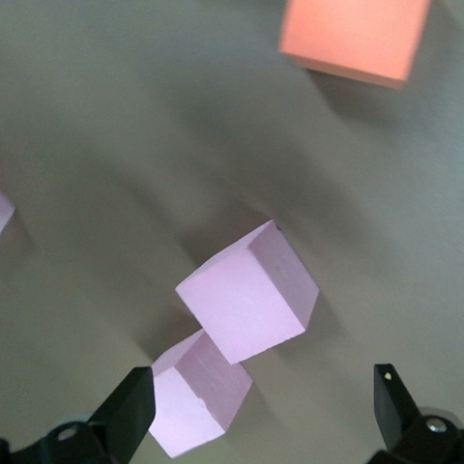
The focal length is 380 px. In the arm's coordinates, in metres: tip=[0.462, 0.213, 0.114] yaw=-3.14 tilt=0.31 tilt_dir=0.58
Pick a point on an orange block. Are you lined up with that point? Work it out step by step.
Orange block: pixel (365, 41)
Going straight down, the gripper lands at: (301, 297)
Error right in the picture ≈ 0.034 m
Error up in the picture ≈ 0.141 m
Picture right, in the arm's axes = (cos(yaw), sin(yaw)) = (cos(-3.14), sin(-3.14)) = (-1.000, -0.002)
Picture up, in the arm's axes = (-sin(yaw), cos(yaw)) = (0.002, -1.000)
Move = error right · picture right + error up · picture up = 0.034 · (-1.000, -0.002) + 0.141 · (0.002, -1.000) = (-0.034, -0.141) m
New position = tip + move = (0.462, 0.213) + (-0.034, -0.141) = (0.428, 0.072) m
Length of the move = √((-0.034)² + (-0.141)²) = 0.145 m
Lined up (within 0.02 m)? 0.145 ≥ 0.02, so no
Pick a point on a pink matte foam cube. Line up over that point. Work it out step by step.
Pink matte foam cube: pixel (251, 295)
Going straight down, the gripper lands at: (301, 297)
Error right in the picture ≈ -0.027 m
Error up in the picture ≈ 0.006 m
Picture right, in the arm's axes = (cos(yaw), sin(yaw)) = (cos(-3.14), sin(-3.14)) = (-1.000, -0.002)
Picture up, in the arm's axes = (-sin(yaw), cos(yaw)) = (0.002, -1.000)
Move = error right · picture right + error up · picture up = -0.027 · (-1.000, -0.002) + 0.006 · (0.002, -1.000) = (0.027, -0.006) m
New position = tip + move = (0.462, 0.213) + (0.027, -0.006) = (0.489, 0.207) m
Length of the move = √(0.027² + (-0.006)²) = 0.028 m
Lined up before the move (within 0.02 m)? 0.028 ≥ 0.02, so no
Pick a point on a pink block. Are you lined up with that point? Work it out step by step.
Pink block: pixel (200, 389)
Going straight down, the gripper lands at: (301, 297)
Error right in the picture ≈ -0.071 m
Error up in the picture ≈ -0.076 m
Picture right, in the arm's axes = (cos(yaw), sin(yaw)) = (cos(-3.14), sin(-3.14)) = (-1.000, -0.002)
Picture up, in the arm's axes = (-sin(yaw), cos(yaw)) = (0.002, -1.000)
Move = error right · picture right + error up · picture up = -0.071 · (-1.000, -0.002) + (-0.076) · (0.002, -1.000) = (0.071, 0.076) m
New position = tip + move = (0.462, 0.213) + (0.071, 0.076) = (0.533, 0.289) m
Length of the move = √(0.071² + 0.076²) = 0.104 m
Lined up (within 0.02 m)? 0.104 ≥ 0.02, so no
